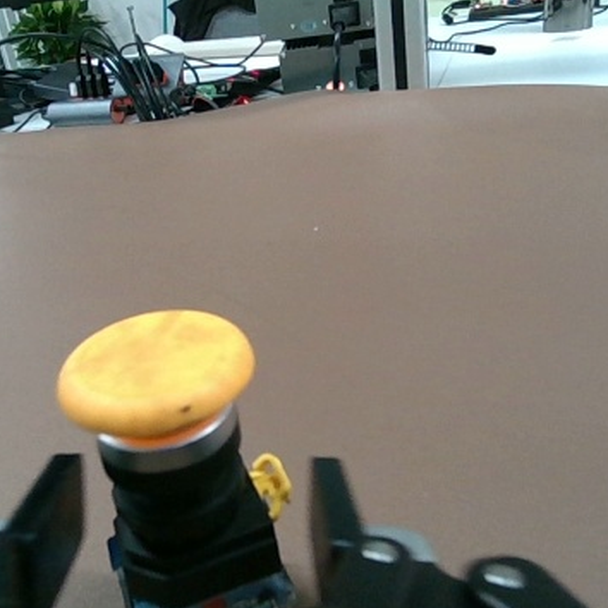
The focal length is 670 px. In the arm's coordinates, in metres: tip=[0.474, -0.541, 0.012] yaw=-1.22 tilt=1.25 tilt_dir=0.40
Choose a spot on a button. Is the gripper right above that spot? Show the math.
Button: at (164, 411)
Where the gripper would land: (195, 514)
Gap right in the image ≈ 0.005 m (measured in the arm's xy plane; from this camera angle, the point appears left of the landing spot)
Gap up in the image ≈ -0.030 m (measured in the arm's xy plane; from this camera angle, the point appears above the landing spot)
Image right, in the arm's axes = (cos(yaw), sin(yaw)) = (cos(-1.22), sin(-1.22)) = (0.344, -0.939)
Image up, in the arm's axes = (-sin(yaw), cos(yaw)) = (0.939, 0.344)
Move = gap right × image right + gap up × image up = 0.005 × (0.344, -0.939) + (-0.030) × (0.939, 0.344) = (-0.026, -0.015) m
Goal = tip + move = (0.474, -0.541) + (-0.026, -0.015) = (0.448, -0.556) m
Distance to move = √((-0.026)² + (-0.015)²) = 0.030 m
Lined up (within 0.02 m)? 0.030 ≥ 0.02, so no
